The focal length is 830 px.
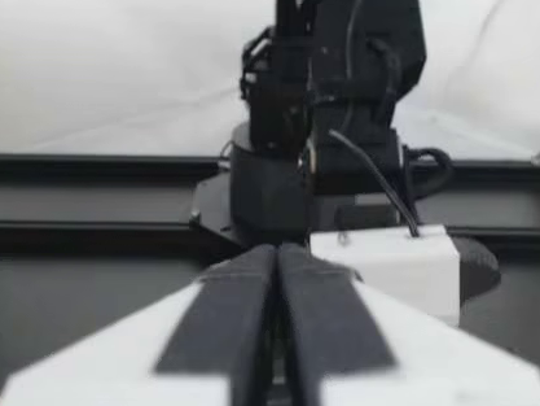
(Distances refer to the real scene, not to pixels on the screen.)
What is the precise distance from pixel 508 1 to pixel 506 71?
0.224 feet

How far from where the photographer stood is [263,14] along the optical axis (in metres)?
0.843

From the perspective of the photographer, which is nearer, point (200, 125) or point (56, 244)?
point (56, 244)

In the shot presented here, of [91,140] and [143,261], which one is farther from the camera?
[91,140]

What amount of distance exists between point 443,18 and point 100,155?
14.12 inches

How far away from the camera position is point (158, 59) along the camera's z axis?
0.842 metres

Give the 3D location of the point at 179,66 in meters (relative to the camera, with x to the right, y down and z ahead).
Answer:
(-0.092, -0.139, 0.849)

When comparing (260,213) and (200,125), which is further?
(200,125)

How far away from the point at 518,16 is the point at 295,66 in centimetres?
31.6

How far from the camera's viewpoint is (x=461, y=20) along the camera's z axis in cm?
81.4

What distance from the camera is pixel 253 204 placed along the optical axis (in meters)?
0.641

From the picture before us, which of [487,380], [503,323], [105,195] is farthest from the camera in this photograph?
[105,195]

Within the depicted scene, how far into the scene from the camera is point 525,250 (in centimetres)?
67.9

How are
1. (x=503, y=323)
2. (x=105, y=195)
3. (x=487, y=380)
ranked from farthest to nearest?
(x=105, y=195) > (x=503, y=323) > (x=487, y=380)

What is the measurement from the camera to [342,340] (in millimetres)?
77

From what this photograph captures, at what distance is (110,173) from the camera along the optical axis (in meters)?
0.769

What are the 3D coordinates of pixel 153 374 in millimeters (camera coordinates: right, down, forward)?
(-10, 14, 69)

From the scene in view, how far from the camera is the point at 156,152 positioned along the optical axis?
871mm

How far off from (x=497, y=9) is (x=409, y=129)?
0.482 feet

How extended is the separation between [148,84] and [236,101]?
0.093 m

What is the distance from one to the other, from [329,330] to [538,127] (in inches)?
31.72

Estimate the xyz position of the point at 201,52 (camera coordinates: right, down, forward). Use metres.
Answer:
(-0.070, -0.153, 0.847)

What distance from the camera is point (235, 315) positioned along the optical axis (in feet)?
0.280
